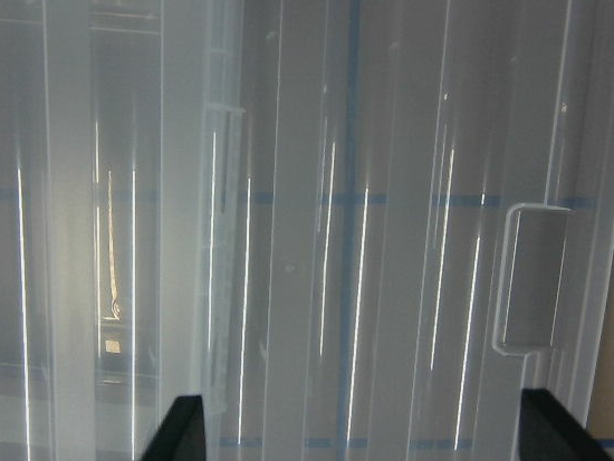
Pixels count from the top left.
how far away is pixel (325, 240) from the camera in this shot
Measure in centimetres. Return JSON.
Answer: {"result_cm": 47.1}
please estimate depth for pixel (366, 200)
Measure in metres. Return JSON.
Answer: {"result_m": 0.463}
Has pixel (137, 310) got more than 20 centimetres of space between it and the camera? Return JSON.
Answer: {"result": true}
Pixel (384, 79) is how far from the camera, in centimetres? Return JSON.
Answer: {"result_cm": 44.3}
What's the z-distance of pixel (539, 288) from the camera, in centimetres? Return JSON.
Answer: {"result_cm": 47.9}
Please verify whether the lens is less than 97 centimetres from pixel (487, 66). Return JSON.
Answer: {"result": true}
